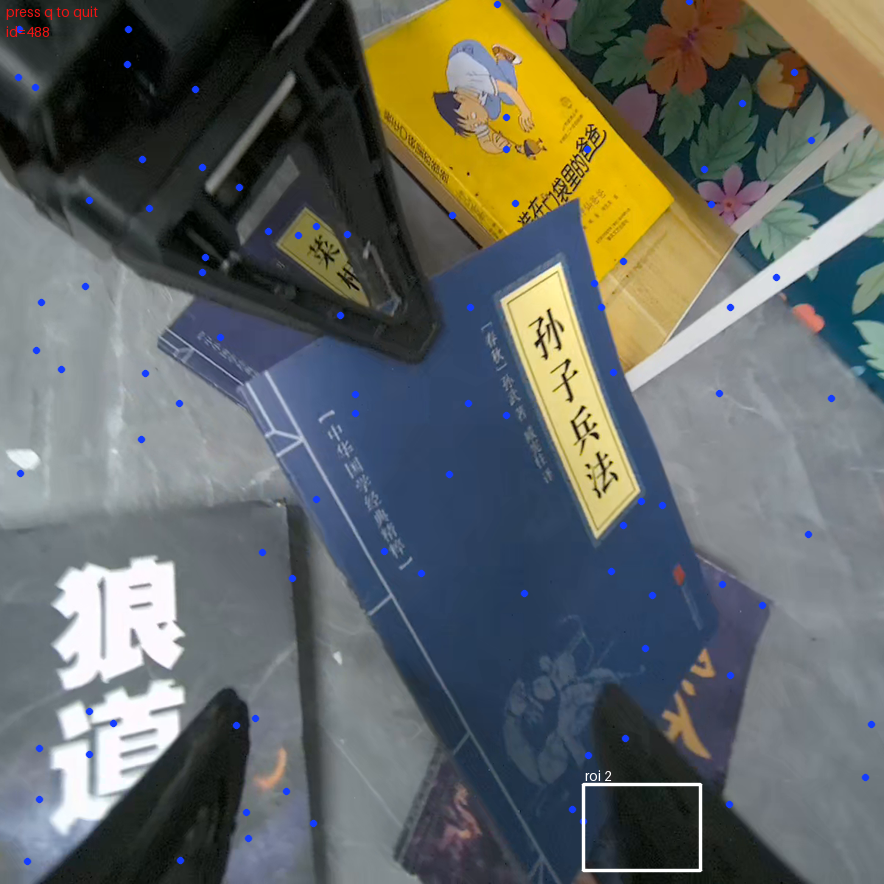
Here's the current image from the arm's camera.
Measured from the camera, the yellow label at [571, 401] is 7.2 inches away.
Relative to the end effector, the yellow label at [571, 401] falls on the right.
